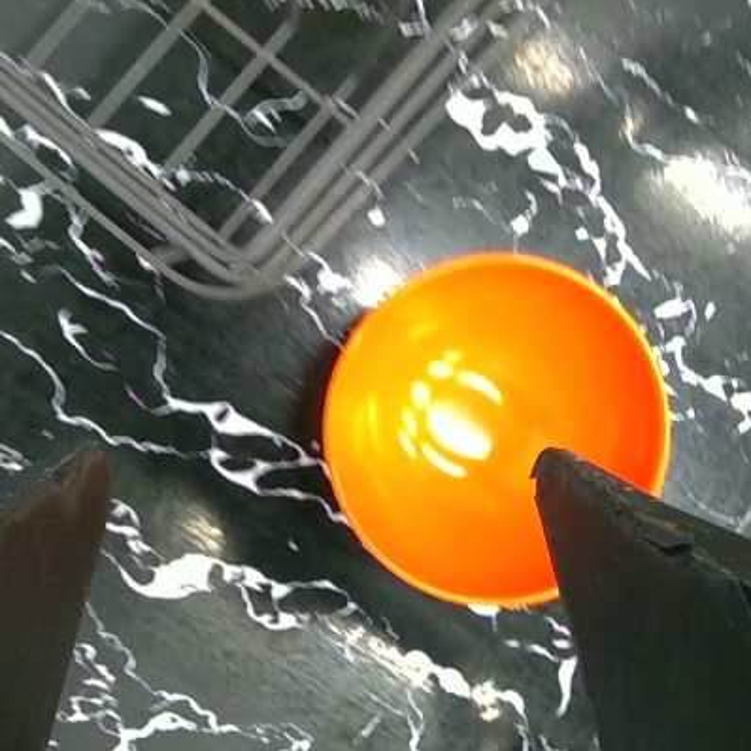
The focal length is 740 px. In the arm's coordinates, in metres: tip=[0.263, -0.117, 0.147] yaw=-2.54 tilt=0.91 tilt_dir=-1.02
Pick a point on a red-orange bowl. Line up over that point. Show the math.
Red-orange bowl: at (497, 425)
Where the gripper would land: (303, 430)
Gap right in the image ≈ 0.069 m
Gap up in the image ≈ 0.003 m
Image right, in the arm's axes = (cos(yaw), sin(yaw)) = (cos(-2.54), sin(-2.54)) = (-0.824, -0.566)
Image up, in the arm's axes = (-sin(yaw), cos(yaw)) = (0.566, -0.824)
Move = gap right * image right + gap up * image up = 0.069 * (-0.824, -0.566) + 0.003 * (0.566, -0.824) = (-0.055, -0.042) m
Target = tip + move = (0.263, -0.117) + (-0.055, -0.042) = (0.208, -0.159) m
Length of the move = sqrt((-0.055)^2 + (-0.042)^2) = 0.069 m
Lined up already (within 0.02 m)? 0.069 >= 0.02, so no
